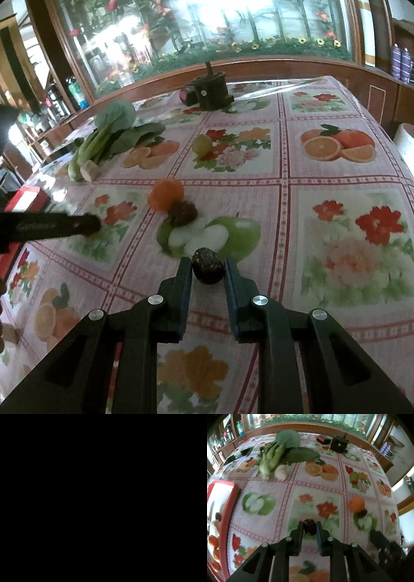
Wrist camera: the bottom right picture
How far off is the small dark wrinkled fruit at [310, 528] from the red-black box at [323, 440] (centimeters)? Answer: 31.0
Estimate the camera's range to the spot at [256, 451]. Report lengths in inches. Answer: 8.1
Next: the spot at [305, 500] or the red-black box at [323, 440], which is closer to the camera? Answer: spot at [305, 500]
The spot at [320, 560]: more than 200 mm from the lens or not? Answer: No.
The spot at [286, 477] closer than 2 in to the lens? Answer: No.
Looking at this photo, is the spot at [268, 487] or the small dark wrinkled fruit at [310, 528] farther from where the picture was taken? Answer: spot at [268, 487]
